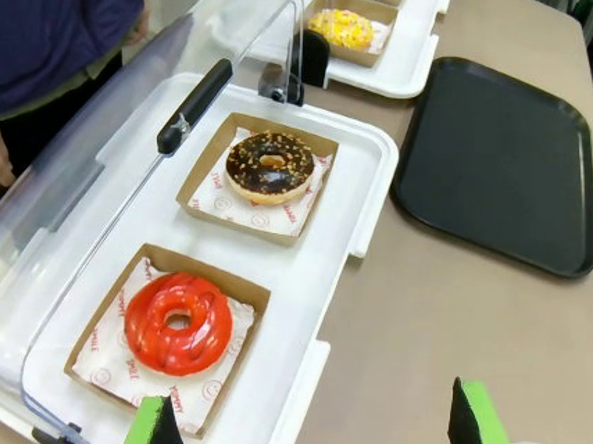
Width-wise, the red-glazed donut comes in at nine centimetres.
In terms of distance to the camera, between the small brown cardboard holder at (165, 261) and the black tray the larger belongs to the black tray.
